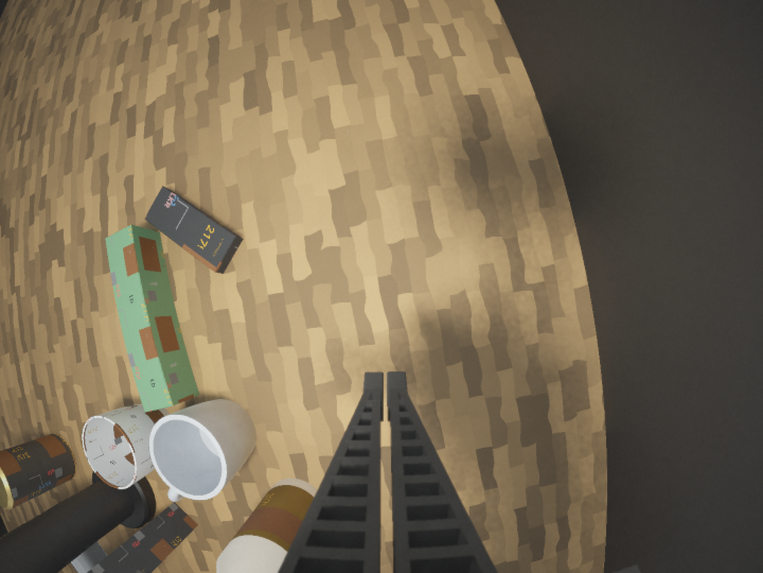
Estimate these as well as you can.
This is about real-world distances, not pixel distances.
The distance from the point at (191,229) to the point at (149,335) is 10.5 centimeters.
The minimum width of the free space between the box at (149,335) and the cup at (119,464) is 0.9 centimeters.
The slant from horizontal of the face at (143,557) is 90°.
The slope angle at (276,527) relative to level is 90°.
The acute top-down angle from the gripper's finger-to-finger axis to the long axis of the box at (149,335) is 74°.
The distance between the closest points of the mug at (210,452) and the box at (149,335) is 0.7 centimeters.
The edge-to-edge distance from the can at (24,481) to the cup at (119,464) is 13.2 centimeters.
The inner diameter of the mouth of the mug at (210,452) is 6.7 centimeters.
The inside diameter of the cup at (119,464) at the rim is 6.7 centimeters.
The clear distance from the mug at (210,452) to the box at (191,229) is 11.7 centimeters.
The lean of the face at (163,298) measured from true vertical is 0°.
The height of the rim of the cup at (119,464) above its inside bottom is 8.0 centimeters.
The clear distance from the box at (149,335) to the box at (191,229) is 0.5 centimeters.
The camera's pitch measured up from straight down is 4°.
